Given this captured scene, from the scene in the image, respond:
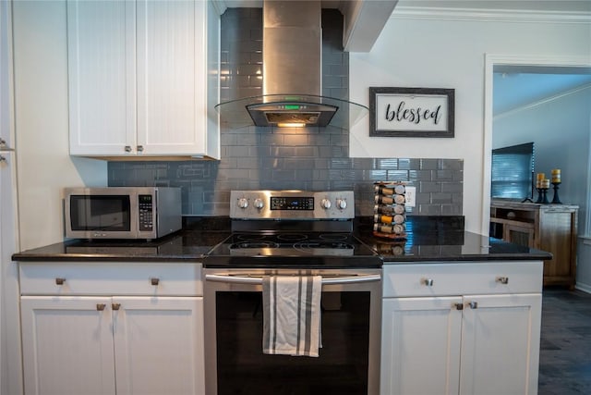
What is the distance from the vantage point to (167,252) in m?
1.35

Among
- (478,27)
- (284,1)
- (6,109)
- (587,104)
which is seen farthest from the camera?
(587,104)

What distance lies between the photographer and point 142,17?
156 cm

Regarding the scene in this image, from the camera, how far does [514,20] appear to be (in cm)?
196

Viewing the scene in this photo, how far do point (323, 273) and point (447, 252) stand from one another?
61 centimetres

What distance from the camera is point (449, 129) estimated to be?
196cm

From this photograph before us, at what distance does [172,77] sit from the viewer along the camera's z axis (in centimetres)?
158

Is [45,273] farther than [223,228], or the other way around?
[223,228]

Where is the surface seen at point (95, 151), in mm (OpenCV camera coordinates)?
(-1095, -253, 1591)

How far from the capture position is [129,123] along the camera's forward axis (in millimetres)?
1594

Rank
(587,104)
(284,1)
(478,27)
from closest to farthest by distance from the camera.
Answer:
(284,1)
(478,27)
(587,104)

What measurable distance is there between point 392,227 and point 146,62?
164 cm

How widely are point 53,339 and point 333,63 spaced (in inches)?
84.3

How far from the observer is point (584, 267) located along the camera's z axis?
343cm

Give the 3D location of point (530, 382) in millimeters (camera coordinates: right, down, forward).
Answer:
(1118, 879, 1382)

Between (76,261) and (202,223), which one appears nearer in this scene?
(76,261)

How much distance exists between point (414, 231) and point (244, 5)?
1848mm

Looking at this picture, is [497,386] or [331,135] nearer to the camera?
[497,386]

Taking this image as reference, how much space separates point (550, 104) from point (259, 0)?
424 cm

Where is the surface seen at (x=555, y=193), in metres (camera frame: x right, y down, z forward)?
(3.19, -0.05, 3.56)

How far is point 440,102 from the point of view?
6.41 ft

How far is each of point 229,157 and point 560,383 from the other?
101 inches

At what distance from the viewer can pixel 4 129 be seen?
1.28 metres
